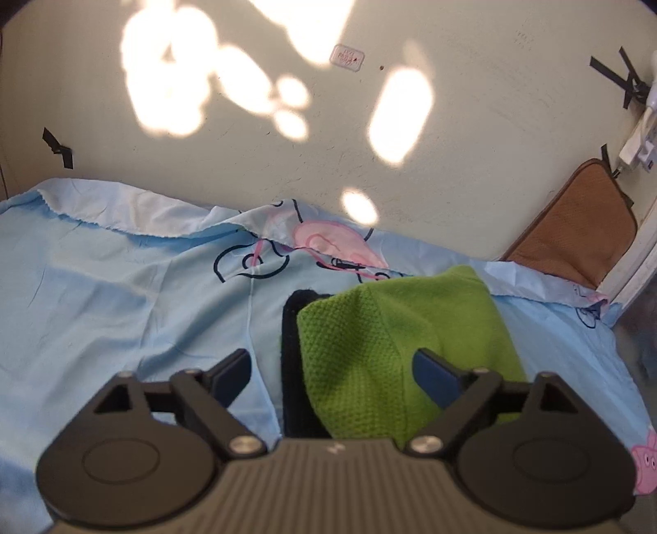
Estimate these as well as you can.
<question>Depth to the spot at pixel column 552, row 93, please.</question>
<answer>About 27.8 cm</answer>
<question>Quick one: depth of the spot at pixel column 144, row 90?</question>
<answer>About 24.8 cm</answer>
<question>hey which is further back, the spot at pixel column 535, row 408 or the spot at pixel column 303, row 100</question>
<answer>The spot at pixel column 303, row 100</answer>
